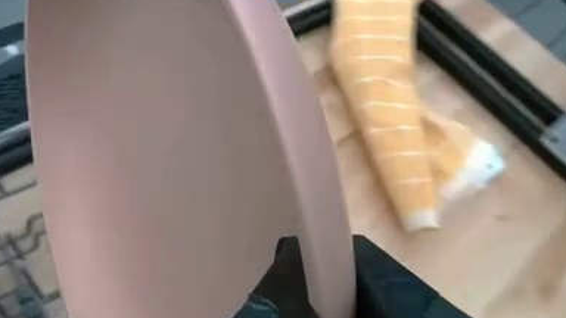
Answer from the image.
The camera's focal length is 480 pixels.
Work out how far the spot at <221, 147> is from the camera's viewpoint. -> ~5.5 inches
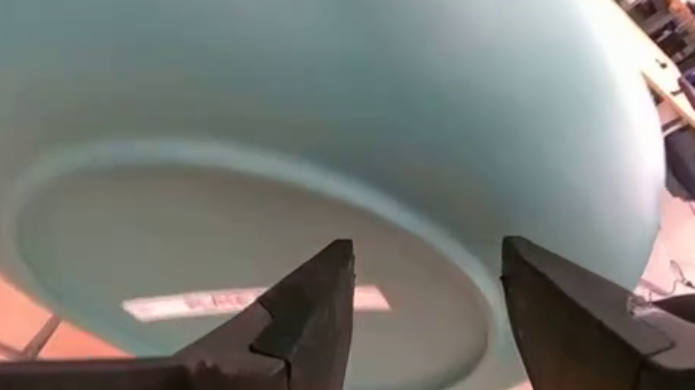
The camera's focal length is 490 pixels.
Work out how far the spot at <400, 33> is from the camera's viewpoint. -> ~3.7 inches
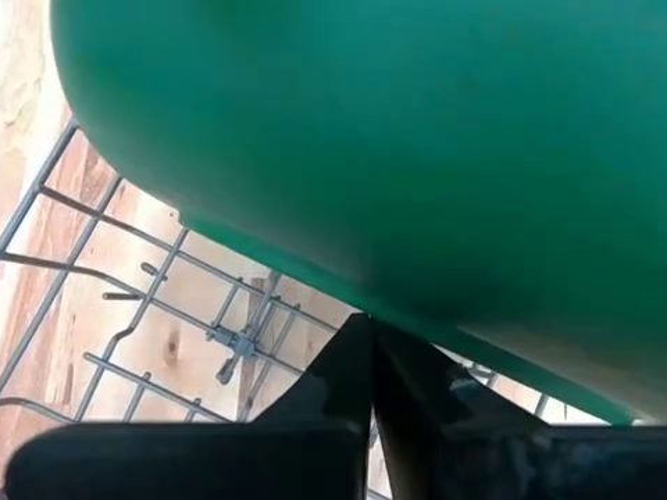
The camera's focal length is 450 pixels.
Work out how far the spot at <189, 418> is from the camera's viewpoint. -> ~12.0 inches
